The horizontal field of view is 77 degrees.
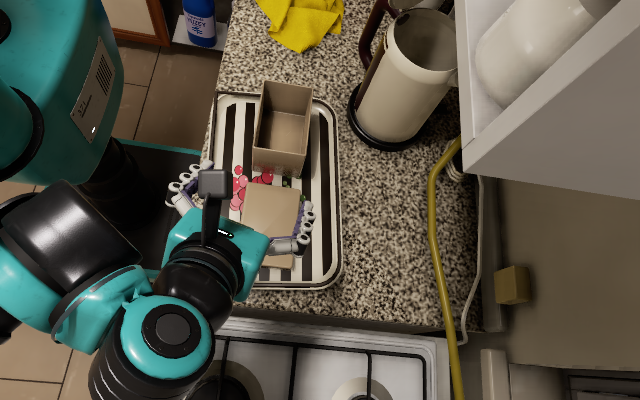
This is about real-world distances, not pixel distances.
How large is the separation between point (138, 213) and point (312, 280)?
798 mm

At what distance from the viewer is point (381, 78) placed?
2.284 feet

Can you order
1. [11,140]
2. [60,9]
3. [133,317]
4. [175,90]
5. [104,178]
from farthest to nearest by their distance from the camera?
[175,90]
[104,178]
[60,9]
[11,140]
[133,317]

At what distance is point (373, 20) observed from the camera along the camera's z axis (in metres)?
0.738

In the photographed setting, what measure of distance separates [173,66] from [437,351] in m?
1.656

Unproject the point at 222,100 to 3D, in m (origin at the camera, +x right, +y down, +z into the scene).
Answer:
(-0.193, -0.197, 0.802)

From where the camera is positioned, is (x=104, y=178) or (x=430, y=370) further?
(x=104, y=178)

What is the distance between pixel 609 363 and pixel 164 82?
1.828m

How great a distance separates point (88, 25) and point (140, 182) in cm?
55.4

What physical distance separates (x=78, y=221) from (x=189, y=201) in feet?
0.498

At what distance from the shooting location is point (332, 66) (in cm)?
89.2

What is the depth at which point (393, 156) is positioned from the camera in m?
0.837

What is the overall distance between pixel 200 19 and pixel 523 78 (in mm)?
1636

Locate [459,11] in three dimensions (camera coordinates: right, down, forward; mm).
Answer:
(102, -137, 296)

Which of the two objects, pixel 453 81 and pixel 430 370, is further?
pixel 430 370

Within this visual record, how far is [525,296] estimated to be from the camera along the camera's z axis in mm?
646

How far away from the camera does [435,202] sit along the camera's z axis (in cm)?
79.6

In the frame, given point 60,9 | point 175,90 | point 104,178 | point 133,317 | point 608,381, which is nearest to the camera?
point 133,317

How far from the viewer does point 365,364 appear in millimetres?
696

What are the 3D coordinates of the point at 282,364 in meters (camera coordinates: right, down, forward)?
(-0.062, 0.273, 0.674)

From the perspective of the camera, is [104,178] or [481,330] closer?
[481,330]

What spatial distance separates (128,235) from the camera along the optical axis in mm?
1319

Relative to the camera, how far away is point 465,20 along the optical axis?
0.929ft
